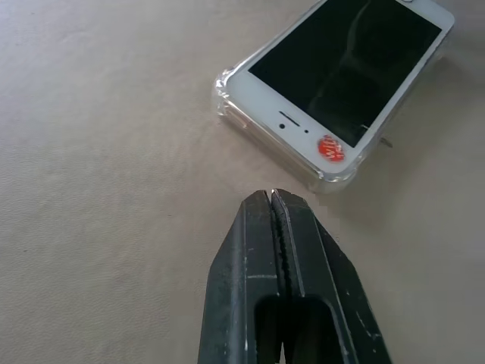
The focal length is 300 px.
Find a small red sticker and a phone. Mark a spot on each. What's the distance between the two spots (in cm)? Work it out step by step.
Small red sticker: at (330, 149), depth ≈ 10.9 cm
Phone: at (322, 87), depth ≈ 12.0 cm
Gap across the image ≈ 2.6 cm
Depth gap = 12.0 - 10.9 = 1.1 cm
Straight-line distance = sqrt(gap across the image^2 + depth gap^2) = sqrt(2.6^2 + 1.1^2) = 2.8 cm
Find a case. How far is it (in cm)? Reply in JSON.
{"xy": [319, 181], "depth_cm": 10.8}
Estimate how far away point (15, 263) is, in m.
0.088
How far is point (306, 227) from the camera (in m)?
0.070
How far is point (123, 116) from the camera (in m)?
0.113
